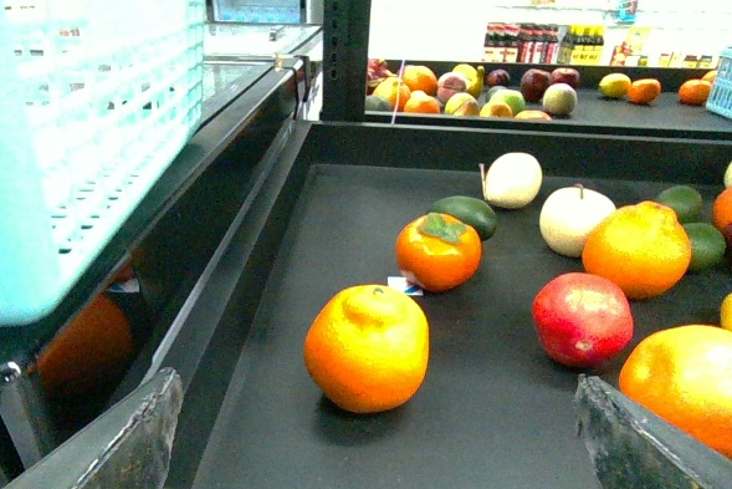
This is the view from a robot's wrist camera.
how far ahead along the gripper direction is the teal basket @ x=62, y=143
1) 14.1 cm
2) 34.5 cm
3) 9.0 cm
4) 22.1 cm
1)
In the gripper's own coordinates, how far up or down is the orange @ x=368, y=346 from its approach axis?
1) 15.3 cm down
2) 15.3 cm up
1)
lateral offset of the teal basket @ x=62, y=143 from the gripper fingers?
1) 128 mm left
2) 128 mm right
1)
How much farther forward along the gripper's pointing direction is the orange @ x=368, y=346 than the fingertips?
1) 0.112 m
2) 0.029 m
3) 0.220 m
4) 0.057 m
3)
